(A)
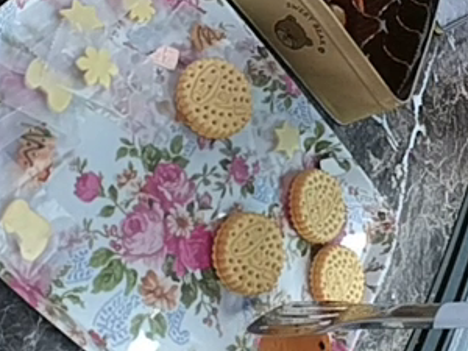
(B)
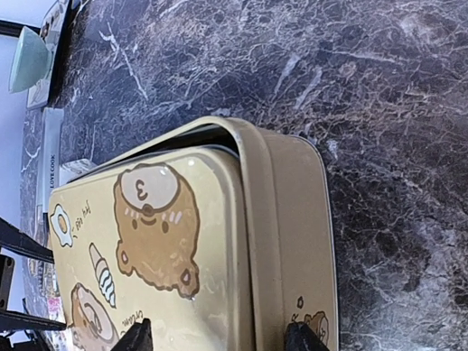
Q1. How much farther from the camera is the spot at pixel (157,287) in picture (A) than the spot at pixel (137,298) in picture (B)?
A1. 14.7 centimeters

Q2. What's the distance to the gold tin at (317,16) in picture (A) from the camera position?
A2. 33.0 centimeters

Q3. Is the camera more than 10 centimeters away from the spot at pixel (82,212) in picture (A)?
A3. yes

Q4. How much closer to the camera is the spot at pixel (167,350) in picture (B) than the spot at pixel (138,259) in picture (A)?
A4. 15.7 centimeters

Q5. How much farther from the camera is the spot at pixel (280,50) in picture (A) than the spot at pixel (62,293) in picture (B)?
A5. 16.7 centimeters

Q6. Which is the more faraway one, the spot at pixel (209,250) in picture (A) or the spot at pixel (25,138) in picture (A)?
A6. the spot at pixel (209,250) in picture (A)

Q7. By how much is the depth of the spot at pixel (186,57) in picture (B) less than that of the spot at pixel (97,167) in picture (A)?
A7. 5.7 centimeters

